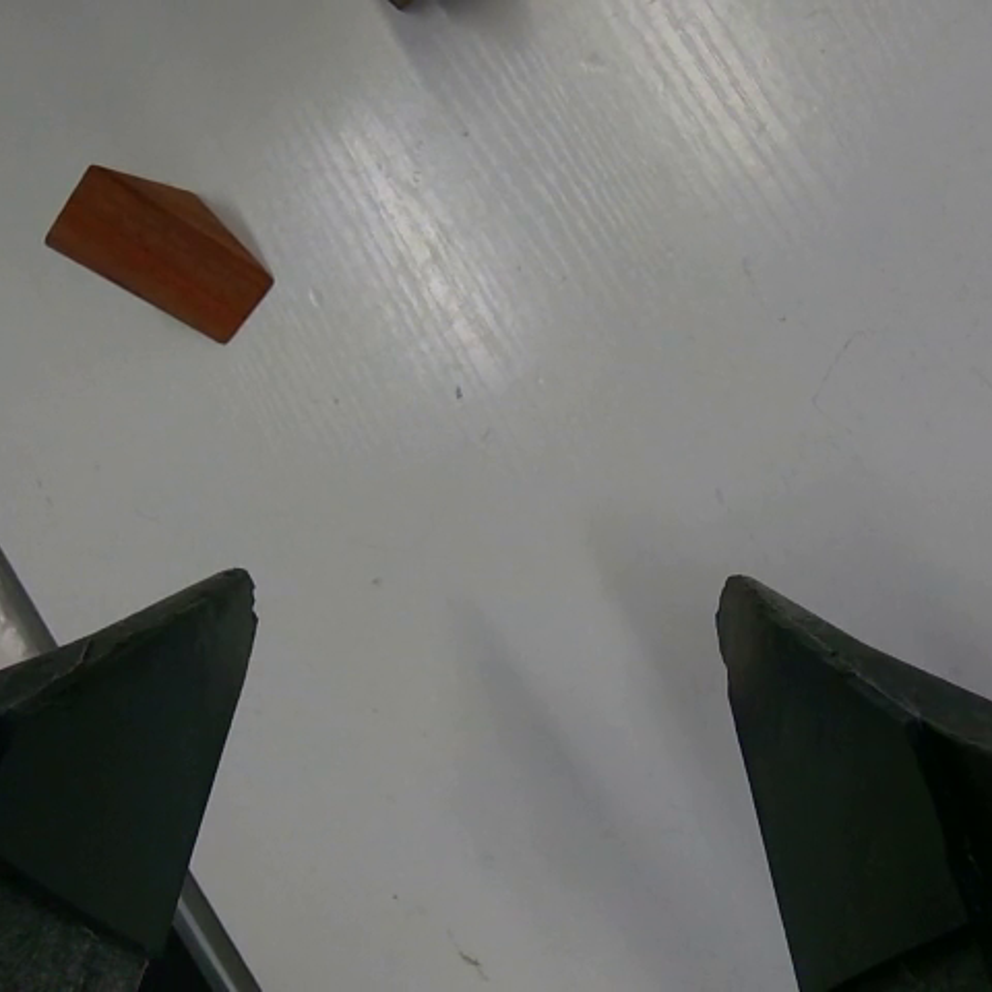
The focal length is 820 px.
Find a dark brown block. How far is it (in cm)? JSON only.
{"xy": [139, 232], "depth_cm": 23.7}
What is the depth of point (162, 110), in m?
0.26
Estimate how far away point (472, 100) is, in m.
0.23
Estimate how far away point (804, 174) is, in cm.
20.8
